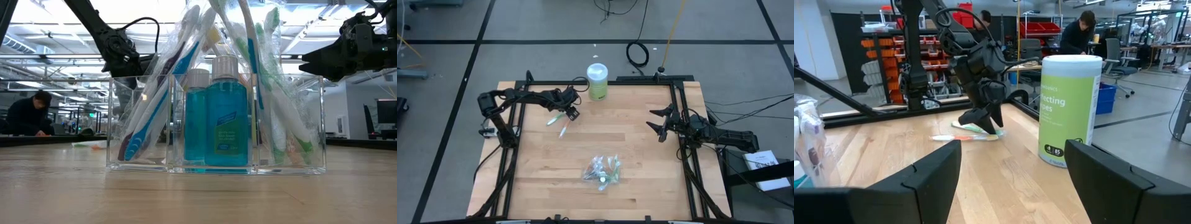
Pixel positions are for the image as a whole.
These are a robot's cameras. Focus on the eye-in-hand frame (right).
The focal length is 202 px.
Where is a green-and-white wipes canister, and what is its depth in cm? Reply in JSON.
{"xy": [1070, 108], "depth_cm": 35.9}
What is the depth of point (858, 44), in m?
3.457
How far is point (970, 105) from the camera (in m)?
0.791
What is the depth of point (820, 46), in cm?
362.5
